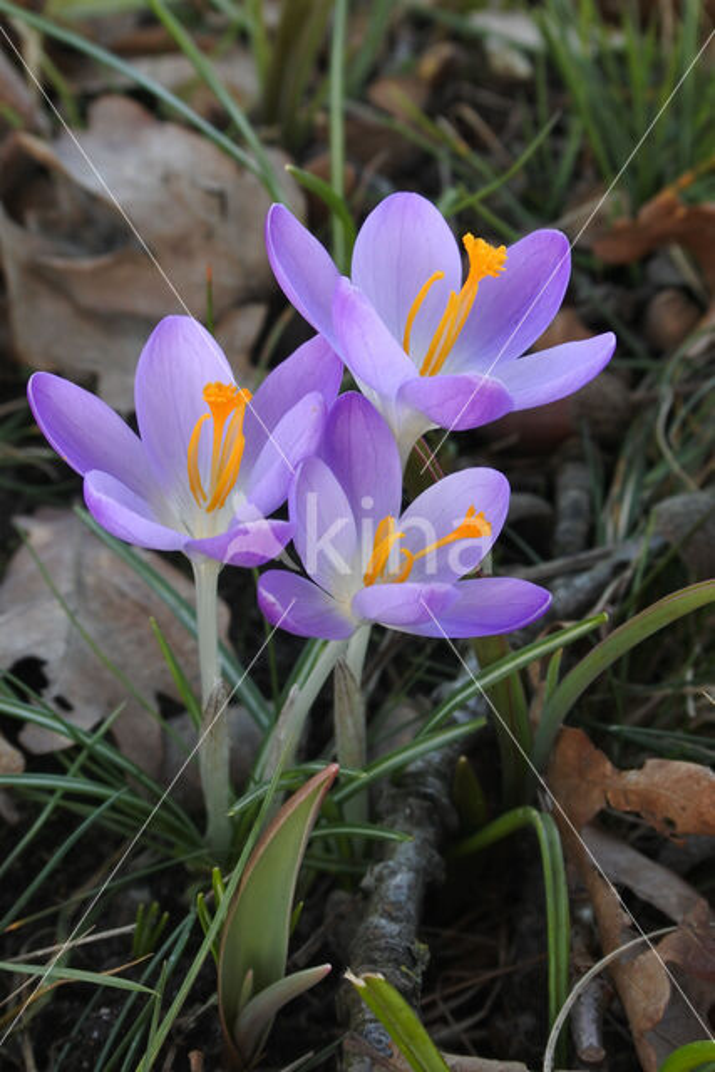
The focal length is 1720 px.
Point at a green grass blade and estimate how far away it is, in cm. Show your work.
Pixel: (551, 888)
Endpoints: (514, 808), (561, 1059)
Apparent size = √((561 - 514)² + (1059 - 808)²) = 255 px
Actual size ≈ 4.0 cm
Depth = focal length × actual size / apparent size = 1720 × 4.0 / 255 = 27.0 cm
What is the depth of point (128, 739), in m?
0.316
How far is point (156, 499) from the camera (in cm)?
26.9
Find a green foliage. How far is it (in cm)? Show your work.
Pixel: (267, 925)
Endpoints: (236, 1062), (327, 767)
Apparent size = √((327 - 236)² + (1062 - 767)²) = 309 px
Actual size ≈ 4.7 cm
Depth = focal length × actual size / apparent size = 1720 × 4.7 / 309 = 26.2 cm
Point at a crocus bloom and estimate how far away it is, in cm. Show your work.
Pixel: (437, 317)
Endpoints: (270, 253), (595, 374)
Apparent size = √((595 - 270)² + (374 - 253)²) = 347 px
Actual size ≈ 5.5 cm
Depth = focal length × actual size / apparent size = 1720 × 5.5 / 347 = 27.3 cm
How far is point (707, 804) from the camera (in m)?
0.279
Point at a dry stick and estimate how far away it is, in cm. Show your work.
Pixel: (402, 891)
Endpoints: (355, 1069), (479, 697)
Apparent size = √((479 - 355)² + (1069 - 697)²) = 392 px
Actual size ≈ 6.4 cm
Depth = focal length × actual size / apparent size = 1720 × 6.4 / 392 = 28.1 cm
